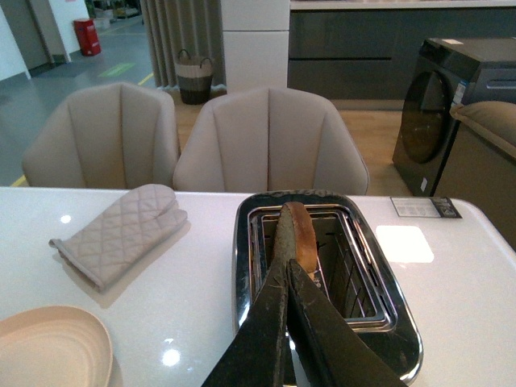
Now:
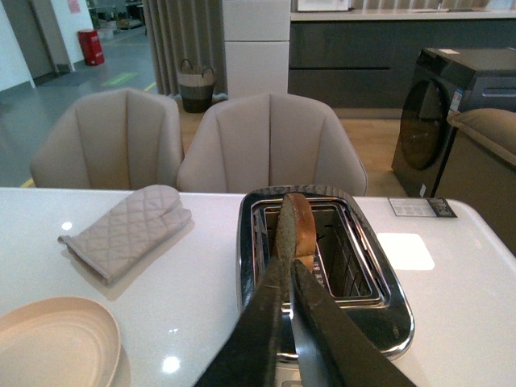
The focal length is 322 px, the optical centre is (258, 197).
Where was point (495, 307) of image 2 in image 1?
[502, 314]
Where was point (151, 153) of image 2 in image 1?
[146, 150]
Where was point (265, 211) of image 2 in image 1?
[263, 219]
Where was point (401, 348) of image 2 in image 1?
[411, 377]
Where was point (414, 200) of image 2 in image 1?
[417, 199]
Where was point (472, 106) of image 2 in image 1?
[476, 98]
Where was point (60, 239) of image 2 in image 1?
[51, 242]
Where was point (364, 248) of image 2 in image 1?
[368, 261]
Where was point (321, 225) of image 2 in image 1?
[321, 233]
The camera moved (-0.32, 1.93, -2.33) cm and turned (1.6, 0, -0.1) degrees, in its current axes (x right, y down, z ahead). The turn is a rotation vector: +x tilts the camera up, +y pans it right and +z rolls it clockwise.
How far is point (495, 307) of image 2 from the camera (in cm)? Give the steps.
Same point in image 1: (502, 314)
Lens distortion: small
Without the rotation = (502, 314) rotated by (-1.6, 0, 0.1) degrees = (504, 325)
Parallax in y = 325 - 307 = 18 px
Pixels from centre = 325 - 197 = 128 px
Depth = (focal length · move down - pixels from centre · move ahead) / parallax = (322 · 1.93 - 128 · (-2.33)) / 18 = (621.46 - (-298.24)) / 18 = 919.7 / 18 = 51.1 cm
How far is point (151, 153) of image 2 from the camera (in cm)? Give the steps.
Same point in image 1: (146, 150)
Lens distortion: small
Without the rotation = (146, 150) rotated by (-1.6, 0, 0.1) degrees = (146, 159)
Parallax in y = 159 - 153 = 6 px, too small to triangulate
Estimated depth ≈ 93.5 cm
